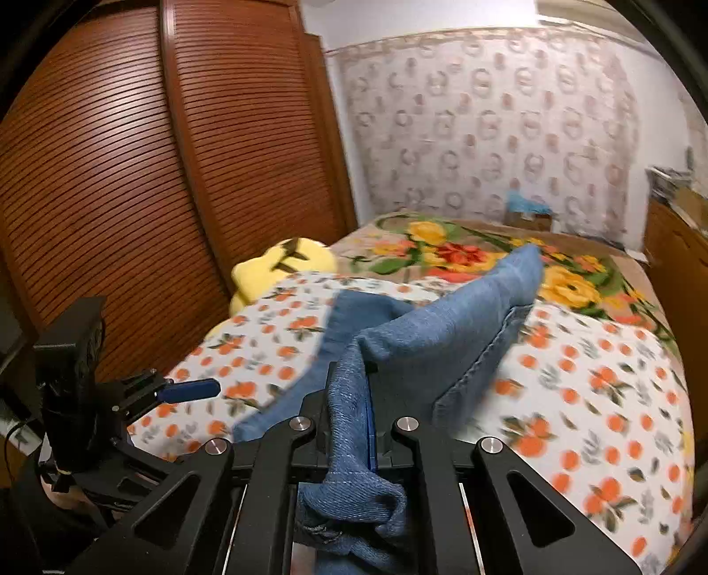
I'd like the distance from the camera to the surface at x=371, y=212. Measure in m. I'd say 2.34 metres.
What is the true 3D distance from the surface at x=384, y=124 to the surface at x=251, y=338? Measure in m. Somewhere around 2.02 metres.
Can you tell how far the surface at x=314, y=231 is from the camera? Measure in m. Roughly 1.24 metres.
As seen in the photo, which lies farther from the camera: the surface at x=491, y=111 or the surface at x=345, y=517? Farther: the surface at x=491, y=111
